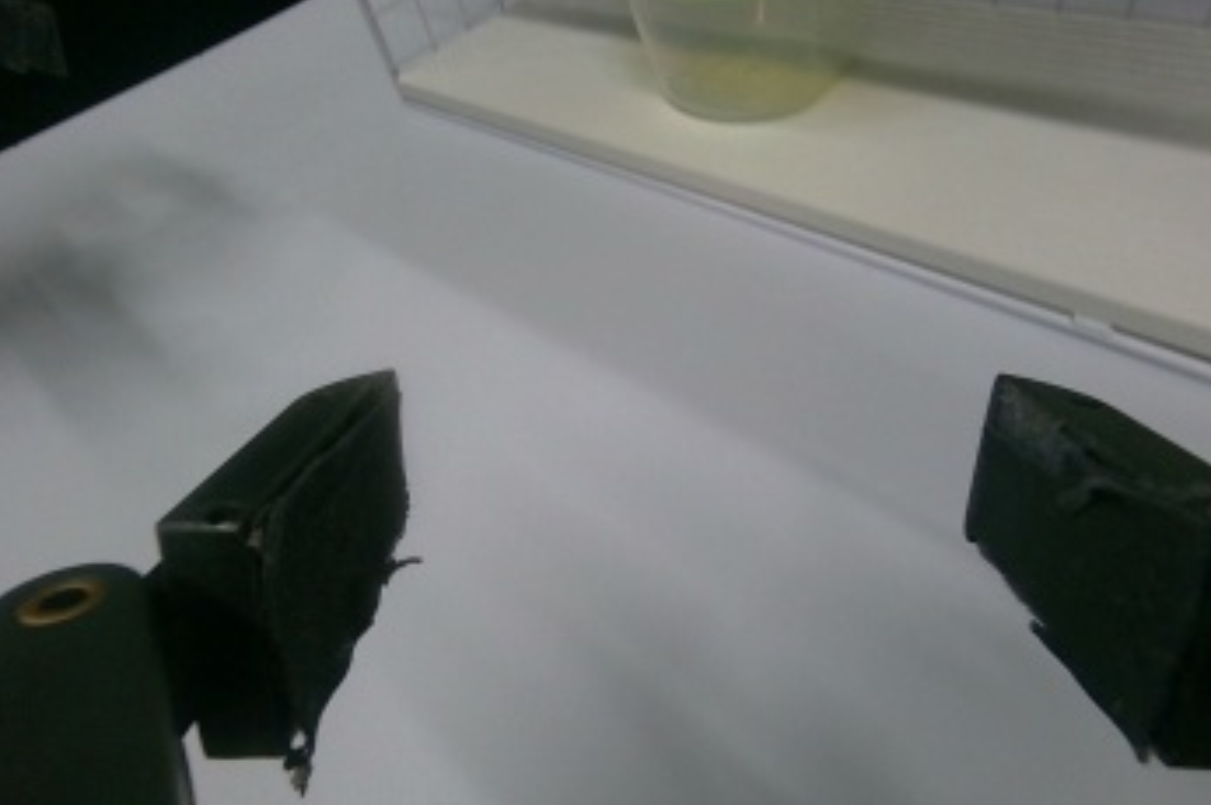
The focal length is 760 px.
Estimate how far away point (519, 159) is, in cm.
33.8
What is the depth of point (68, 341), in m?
0.311
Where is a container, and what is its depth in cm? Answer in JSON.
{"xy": [733, 19], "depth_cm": 25.8}
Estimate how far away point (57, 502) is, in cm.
24.9
